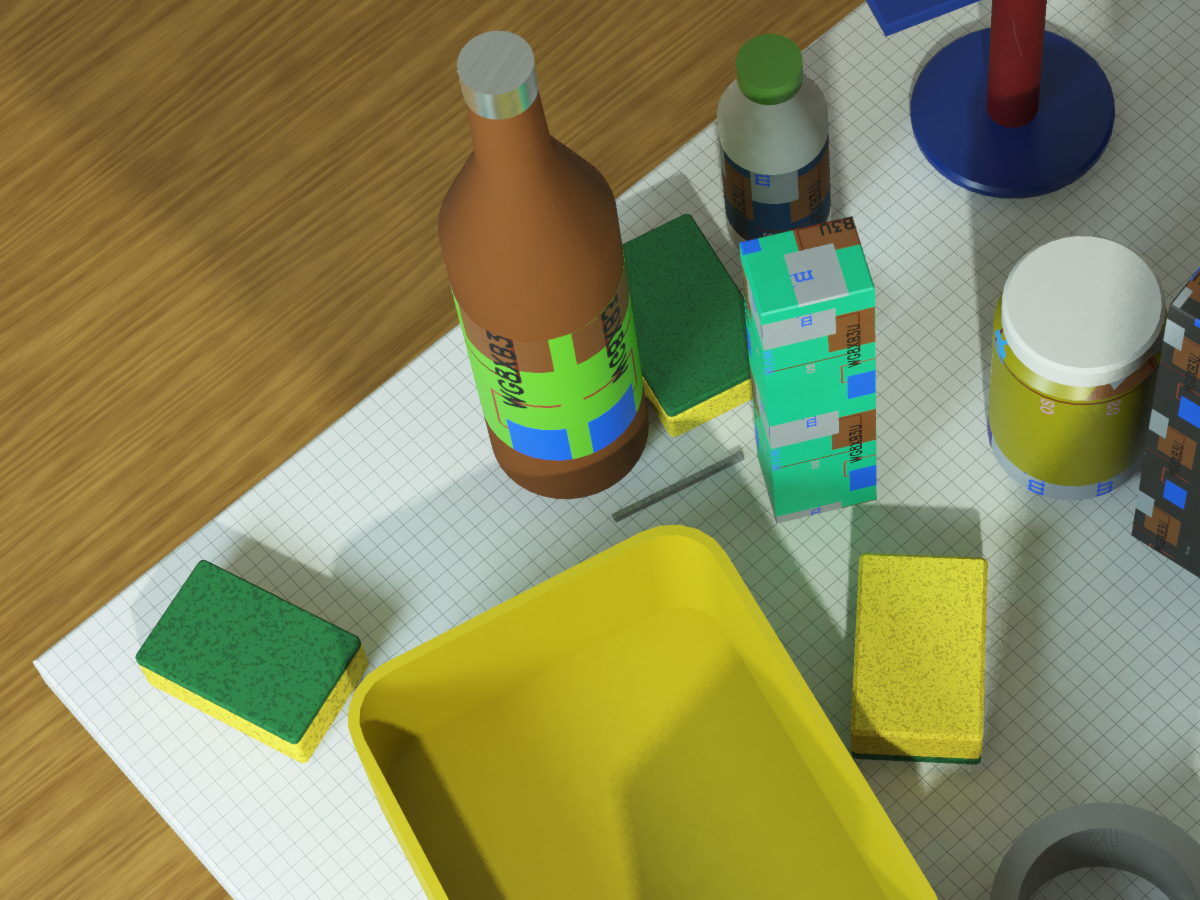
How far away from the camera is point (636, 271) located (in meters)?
1.418

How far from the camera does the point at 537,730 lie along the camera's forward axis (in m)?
1.338

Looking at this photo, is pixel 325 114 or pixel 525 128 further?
pixel 325 114

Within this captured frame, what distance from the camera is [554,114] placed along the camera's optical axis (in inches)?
94.00

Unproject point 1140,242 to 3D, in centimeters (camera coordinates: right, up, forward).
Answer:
(26.1, 10.0, 143.3)

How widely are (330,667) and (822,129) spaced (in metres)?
0.333

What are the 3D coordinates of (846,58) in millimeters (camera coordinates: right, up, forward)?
(124, 197, 1497)

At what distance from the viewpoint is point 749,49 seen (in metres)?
1.341

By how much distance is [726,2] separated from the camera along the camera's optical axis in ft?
7.953

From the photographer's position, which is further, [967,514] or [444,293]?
[444,293]

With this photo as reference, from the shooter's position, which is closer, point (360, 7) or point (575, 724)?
point (575, 724)

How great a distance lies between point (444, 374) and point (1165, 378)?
37.2 centimetres

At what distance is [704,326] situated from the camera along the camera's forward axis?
1400 millimetres

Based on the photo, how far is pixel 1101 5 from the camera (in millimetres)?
1499

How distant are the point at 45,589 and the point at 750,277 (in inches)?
44.54

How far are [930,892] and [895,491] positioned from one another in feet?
0.775

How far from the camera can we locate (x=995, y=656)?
133.9 centimetres
